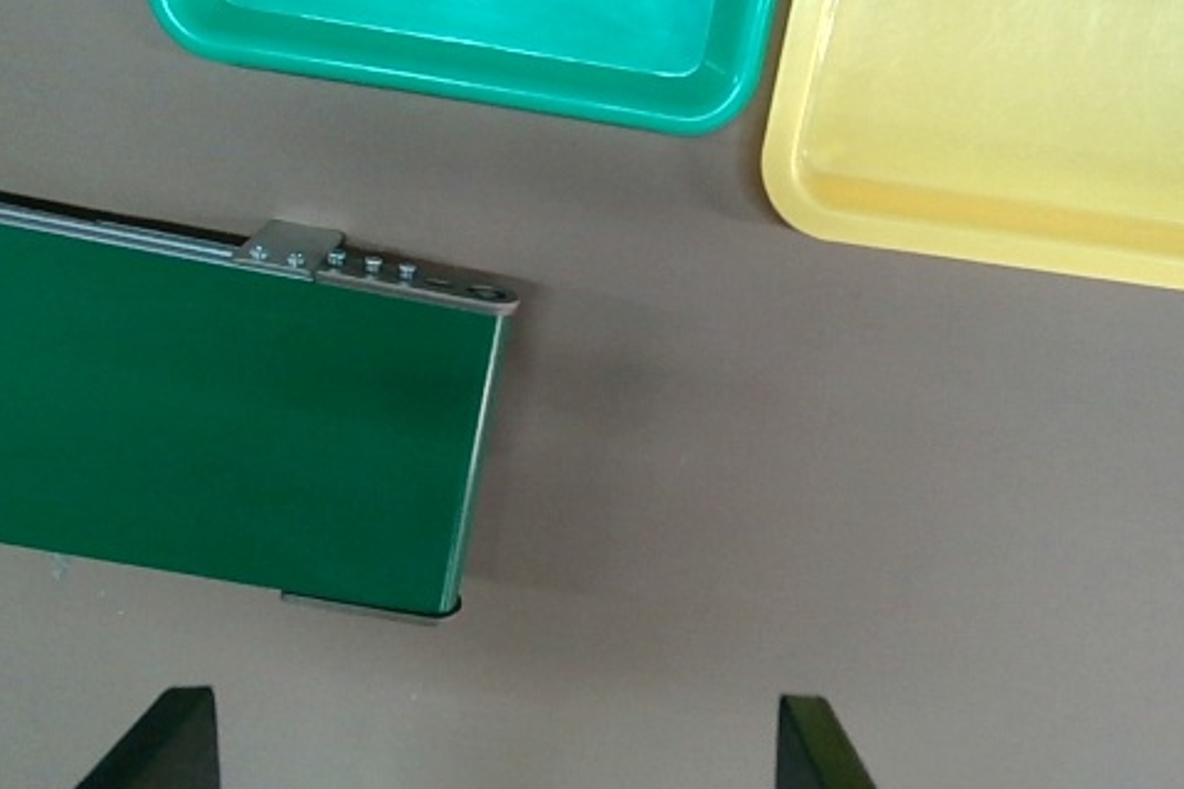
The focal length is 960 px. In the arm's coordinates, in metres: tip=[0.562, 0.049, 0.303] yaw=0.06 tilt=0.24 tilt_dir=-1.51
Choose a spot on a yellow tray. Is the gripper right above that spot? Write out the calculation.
Yellow tray: at (1069, 45)
Where the gripper would land: (538, 272)
Error right in the picture: about 0.232 m
Error up in the picture: about 0.102 m
Picture right, in the arm's axes = (cos(yaw), sin(yaw)) = (cos(0.06), sin(0.06)) = (0.998, 0.060)
Picture up, in the arm's axes = (-sin(yaw), cos(yaw)) = (-0.060, 0.998)
Move = error right * picture right + error up * picture up = 0.232 * (0.998, 0.060) + 0.102 * (-0.060, 0.998) = (0.225, 0.116) m
New position = tip + move = (0.562, 0.049) + (0.225, 0.116) = (0.787, 0.165) m
Distance to move = sqrt(0.225^2 + 0.116^2) = 0.253 m
Lined up (within 0.02 m)? 0.253 >= 0.02, so no
